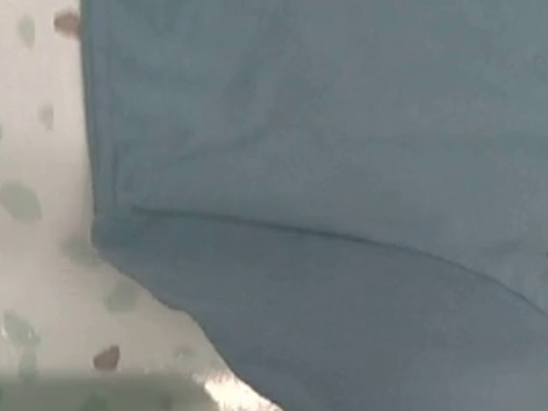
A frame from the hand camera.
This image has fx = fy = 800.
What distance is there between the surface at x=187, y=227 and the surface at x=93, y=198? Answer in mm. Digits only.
35
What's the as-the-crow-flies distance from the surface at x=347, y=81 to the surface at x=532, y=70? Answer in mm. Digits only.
83
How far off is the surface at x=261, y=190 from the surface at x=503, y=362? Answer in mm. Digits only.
127
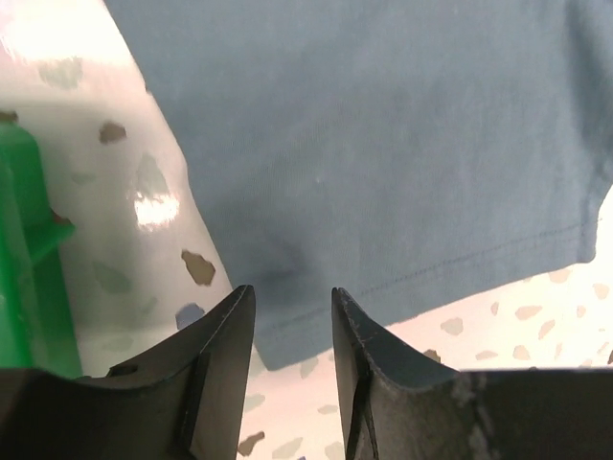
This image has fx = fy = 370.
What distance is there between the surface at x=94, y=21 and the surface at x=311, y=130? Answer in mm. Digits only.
86
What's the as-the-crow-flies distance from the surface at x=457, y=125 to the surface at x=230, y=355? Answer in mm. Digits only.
136
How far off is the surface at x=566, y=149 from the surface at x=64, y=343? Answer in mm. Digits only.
243
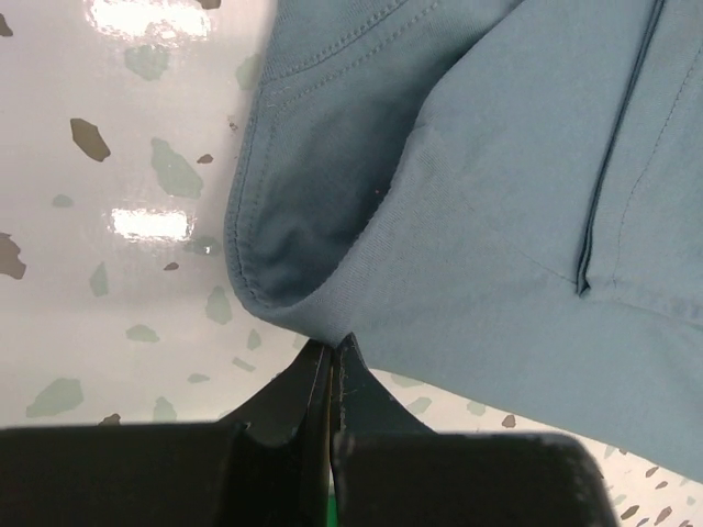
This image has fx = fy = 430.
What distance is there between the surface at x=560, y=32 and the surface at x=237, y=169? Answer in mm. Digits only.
127
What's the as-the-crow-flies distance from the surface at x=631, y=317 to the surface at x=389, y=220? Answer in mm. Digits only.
162
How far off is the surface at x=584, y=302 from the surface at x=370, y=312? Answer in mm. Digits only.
120
